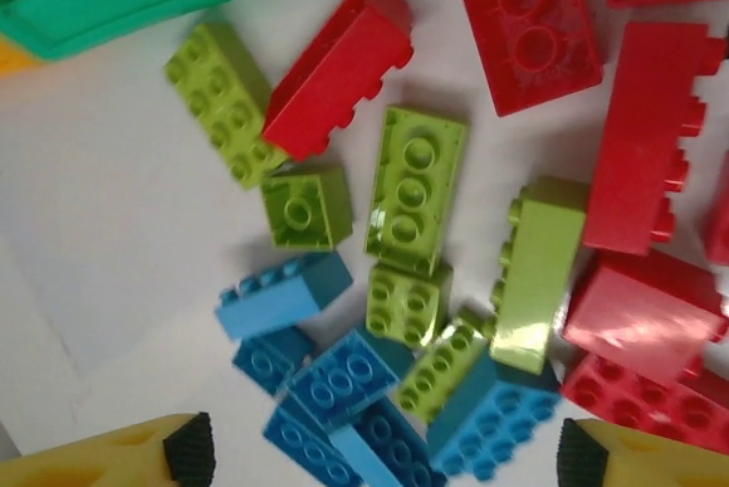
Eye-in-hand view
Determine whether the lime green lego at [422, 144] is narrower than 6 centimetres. Yes.
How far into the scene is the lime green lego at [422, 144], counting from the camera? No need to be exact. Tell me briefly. The lime green lego at [422, 144] has a depth from the camera of 19 centimetres.
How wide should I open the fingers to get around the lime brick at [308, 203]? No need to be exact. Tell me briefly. The real-world width of the lime brick at [308, 203] is close to 4 centimetres.
